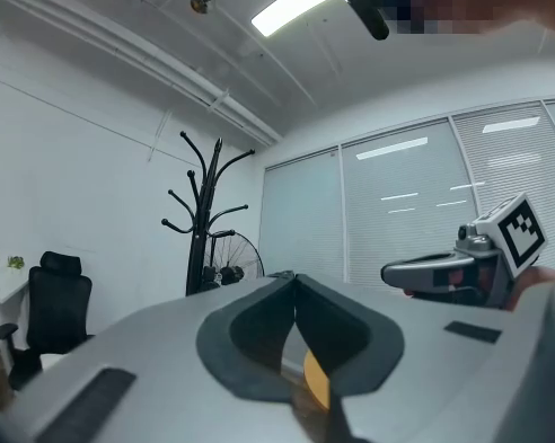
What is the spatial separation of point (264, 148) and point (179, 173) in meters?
1.254

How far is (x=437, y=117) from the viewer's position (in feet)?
3.064

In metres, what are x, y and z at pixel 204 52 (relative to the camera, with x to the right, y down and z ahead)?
(-0.966, -2.012, 1.410)

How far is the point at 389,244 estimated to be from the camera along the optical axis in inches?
47.06

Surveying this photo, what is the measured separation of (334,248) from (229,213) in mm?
1364

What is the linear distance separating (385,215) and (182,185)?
6.606ft

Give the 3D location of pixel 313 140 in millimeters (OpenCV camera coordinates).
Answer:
(413, -958, 1829)

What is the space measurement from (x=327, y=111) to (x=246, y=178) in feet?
4.765

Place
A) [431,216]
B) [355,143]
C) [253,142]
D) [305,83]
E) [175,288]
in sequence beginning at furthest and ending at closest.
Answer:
1. [253,142]
2. [305,83]
3. [175,288]
4. [355,143]
5. [431,216]

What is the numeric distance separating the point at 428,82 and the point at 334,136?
120.2cm

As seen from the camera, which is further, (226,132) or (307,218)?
(226,132)

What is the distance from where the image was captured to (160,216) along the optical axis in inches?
61.25

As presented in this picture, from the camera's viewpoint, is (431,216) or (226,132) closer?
(431,216)

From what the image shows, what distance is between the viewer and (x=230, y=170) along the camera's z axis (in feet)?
7.263

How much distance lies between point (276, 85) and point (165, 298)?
3.041m

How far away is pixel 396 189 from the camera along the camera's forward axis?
1.197 meters

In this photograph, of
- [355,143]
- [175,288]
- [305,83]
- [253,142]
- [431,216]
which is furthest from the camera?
[253,142]

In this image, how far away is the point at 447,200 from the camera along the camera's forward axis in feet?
3.034

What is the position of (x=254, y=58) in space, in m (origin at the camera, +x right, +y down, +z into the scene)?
(-0.358, -2.086, 1.605)

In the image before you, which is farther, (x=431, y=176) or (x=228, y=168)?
(x=228, y=168)

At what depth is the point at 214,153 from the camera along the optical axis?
0.653 m

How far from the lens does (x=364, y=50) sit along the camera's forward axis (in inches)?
51.58

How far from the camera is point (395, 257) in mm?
1155
